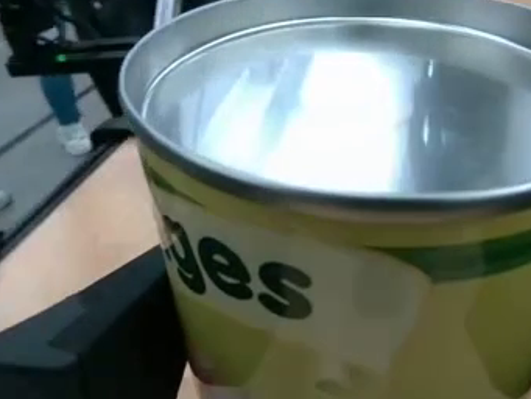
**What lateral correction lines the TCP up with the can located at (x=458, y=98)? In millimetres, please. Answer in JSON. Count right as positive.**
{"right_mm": 14}

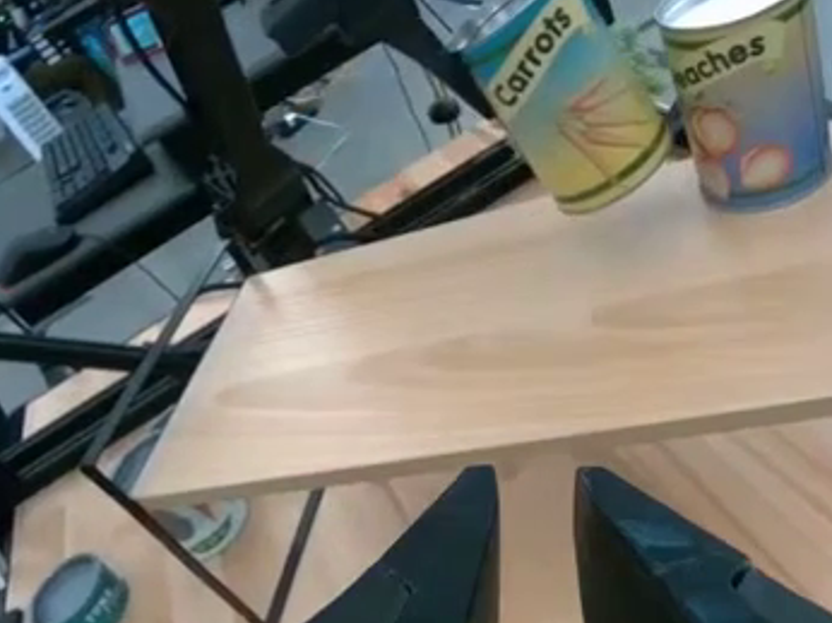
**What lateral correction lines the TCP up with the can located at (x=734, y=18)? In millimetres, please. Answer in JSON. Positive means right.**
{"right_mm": 100}

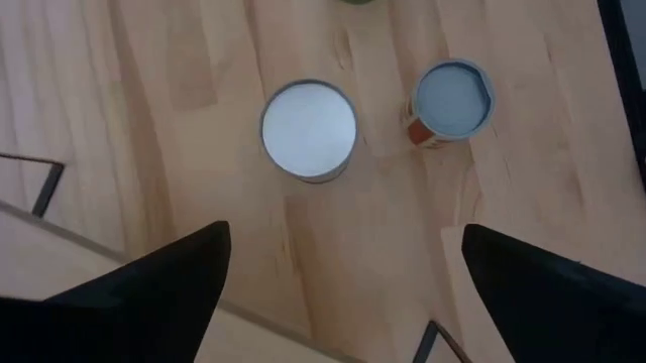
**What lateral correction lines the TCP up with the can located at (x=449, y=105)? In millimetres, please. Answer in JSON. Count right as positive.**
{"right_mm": 91}

